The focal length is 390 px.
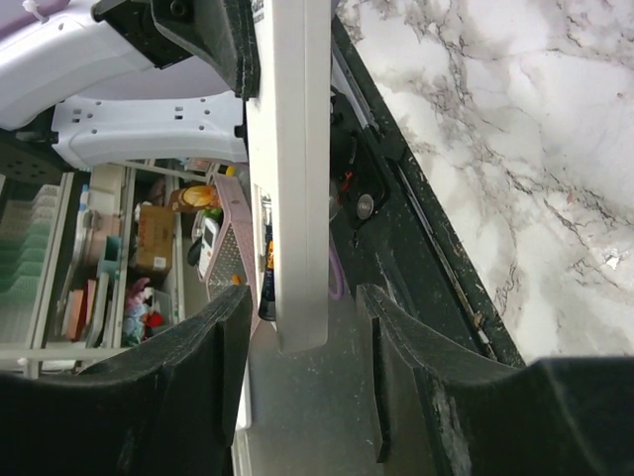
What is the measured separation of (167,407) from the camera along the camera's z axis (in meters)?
0.066

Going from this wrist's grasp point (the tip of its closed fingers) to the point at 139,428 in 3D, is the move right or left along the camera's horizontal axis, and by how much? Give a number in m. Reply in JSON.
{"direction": "left", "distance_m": 0.020}

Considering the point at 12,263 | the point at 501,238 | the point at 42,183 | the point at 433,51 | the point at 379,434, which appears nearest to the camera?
the point at 379,434

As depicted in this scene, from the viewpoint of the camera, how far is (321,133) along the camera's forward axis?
0.121 meters

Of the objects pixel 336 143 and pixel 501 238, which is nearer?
pixel 501 238

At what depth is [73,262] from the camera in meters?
2.005

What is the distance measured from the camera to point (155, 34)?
0.269 metres

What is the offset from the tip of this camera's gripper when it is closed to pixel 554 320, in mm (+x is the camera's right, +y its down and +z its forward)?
(166, 35, 114)

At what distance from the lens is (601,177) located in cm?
24.8

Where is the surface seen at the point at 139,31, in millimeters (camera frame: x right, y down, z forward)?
(-126, -146, 268)

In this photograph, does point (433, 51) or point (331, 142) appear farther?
point (331, 142)

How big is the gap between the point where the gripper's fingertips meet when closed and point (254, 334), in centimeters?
58.5

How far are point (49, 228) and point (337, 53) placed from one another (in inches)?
86.80

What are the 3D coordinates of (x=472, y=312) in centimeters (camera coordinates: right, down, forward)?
(12.7, 6.1, 32.3)

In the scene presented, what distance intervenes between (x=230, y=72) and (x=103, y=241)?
231.1cm

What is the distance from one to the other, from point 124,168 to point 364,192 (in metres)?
2.463

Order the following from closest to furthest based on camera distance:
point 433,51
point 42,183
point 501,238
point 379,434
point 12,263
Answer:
1. point 379,434
2. point 501,238
3. point 433,51
4. point 42,183
5. point 12,263

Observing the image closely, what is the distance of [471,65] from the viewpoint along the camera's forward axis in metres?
0.351

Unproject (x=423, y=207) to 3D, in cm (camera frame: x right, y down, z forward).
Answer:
(10.3, -3.2, 38.8)

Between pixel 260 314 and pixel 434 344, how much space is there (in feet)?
0.272

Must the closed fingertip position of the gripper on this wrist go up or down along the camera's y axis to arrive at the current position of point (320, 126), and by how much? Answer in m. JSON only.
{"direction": "up", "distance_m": 0.055}

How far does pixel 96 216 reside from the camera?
218.7 centimetres

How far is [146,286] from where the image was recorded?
2.153m

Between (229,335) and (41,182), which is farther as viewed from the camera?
(41,182)

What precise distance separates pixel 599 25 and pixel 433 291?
232 millimetres

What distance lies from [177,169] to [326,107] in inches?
105.44

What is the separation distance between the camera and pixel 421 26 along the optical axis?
16.37 inches
